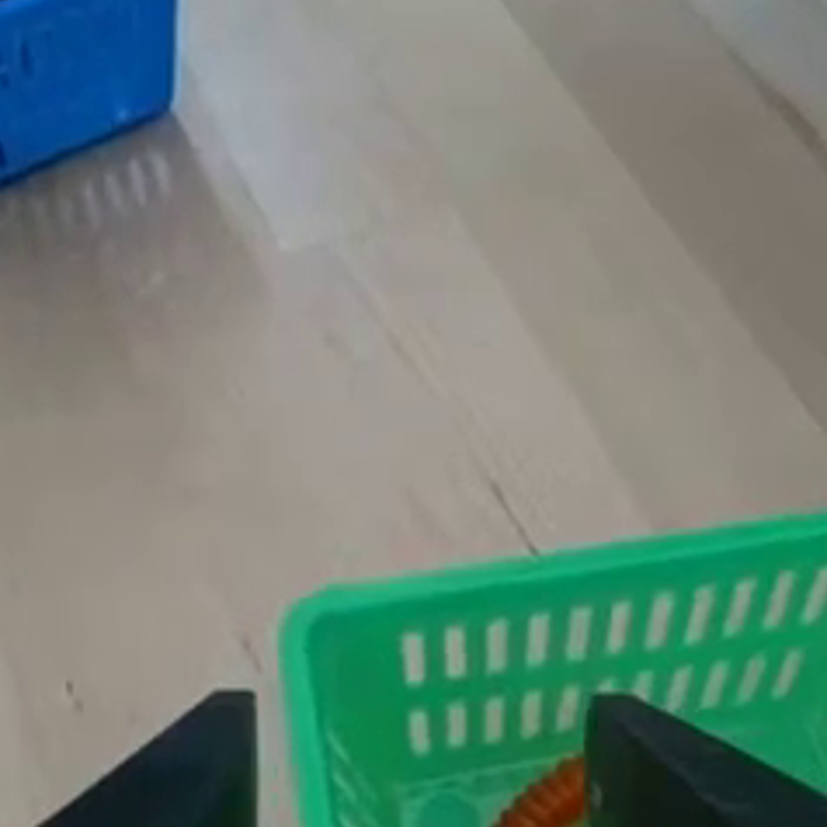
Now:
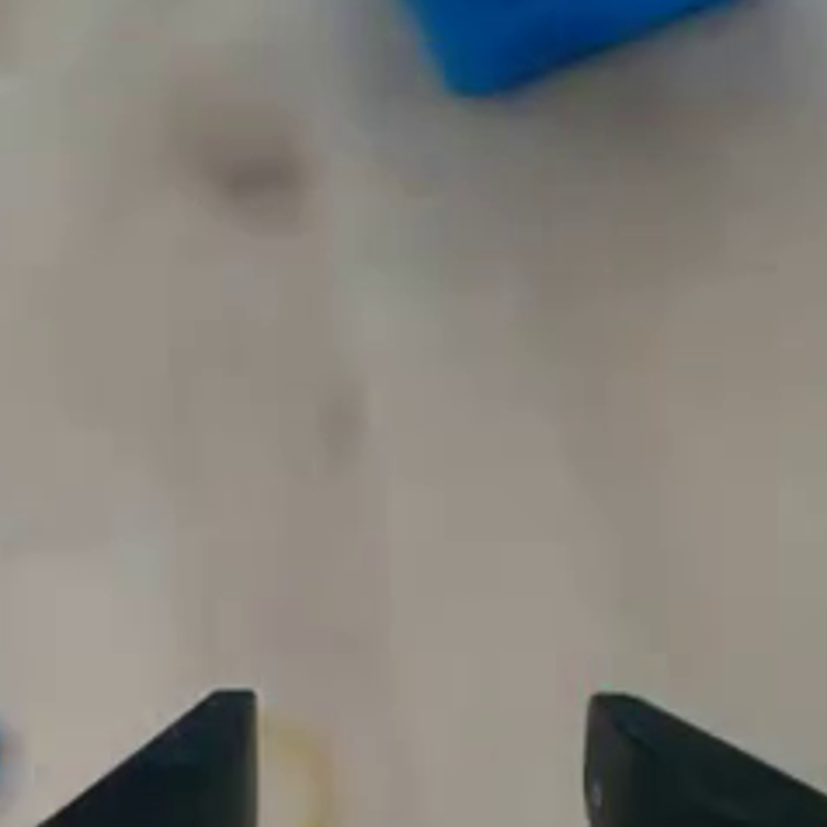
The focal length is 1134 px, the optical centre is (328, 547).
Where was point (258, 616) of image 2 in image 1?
out of view
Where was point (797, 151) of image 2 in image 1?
[196, 277]
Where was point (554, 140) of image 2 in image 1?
out of view
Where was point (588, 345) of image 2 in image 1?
[2, 477]
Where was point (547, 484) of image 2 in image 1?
out of view
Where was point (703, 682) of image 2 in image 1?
hidden
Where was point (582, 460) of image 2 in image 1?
out of view
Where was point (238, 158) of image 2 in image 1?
out of view
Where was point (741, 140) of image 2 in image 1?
[147, 268]
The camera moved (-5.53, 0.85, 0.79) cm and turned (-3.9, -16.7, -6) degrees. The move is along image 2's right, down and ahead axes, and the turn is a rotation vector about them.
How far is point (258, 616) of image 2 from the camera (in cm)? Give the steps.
In image 1: out of view, so can't triangulate
Depth by eye ≈ 25.7 cm
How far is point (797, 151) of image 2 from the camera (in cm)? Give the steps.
In image 1: (196, 277)
Lens distortion: small
Corrected for the turn = (196, 277) rotated by (3.9, 16.7, 6) degrees = (564, 195)
Disparity in x = 564 - 797 = -233 px
Pixels from centre = 564 - 328 = 236 px
Depth = (focal length * move right - pixels from centre * move ahead) / disparity = (1134 * (-5.53) - 236 * 0.79) / (-233) = (-6271.02 - 186.44) / (-233) = -6457.46 / (-233) = 27.7 cm
